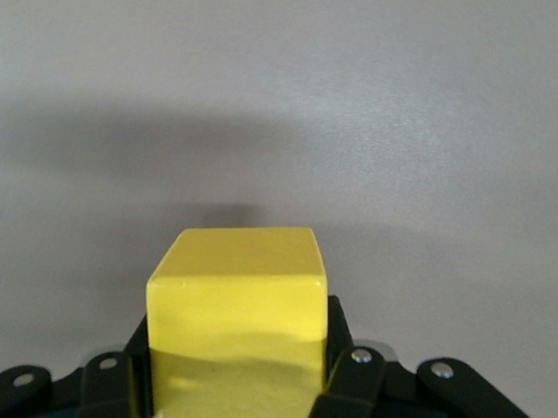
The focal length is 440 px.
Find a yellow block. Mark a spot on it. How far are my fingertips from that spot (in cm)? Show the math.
Where the fingertips would meet: pixel (245, 318), depth ≈ 16.4 cm
Yellow block: pixel (238, 295), depth ≈ 12.0 cm
Forward = object depth − fingertip depth = 12.0 − 16.4 = -4.4 cm
Right of the fingertips ≈ 0.1 cm
Down from the fingertips ≈ -2.2 cm
Straight-line distance = √(forward² + right² + down²) = √((-4.4)² + 0.1² + (-2.2)²) = 4.9 cm
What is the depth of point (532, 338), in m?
0.229
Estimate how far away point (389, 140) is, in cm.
22.0
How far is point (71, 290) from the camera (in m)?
0.222
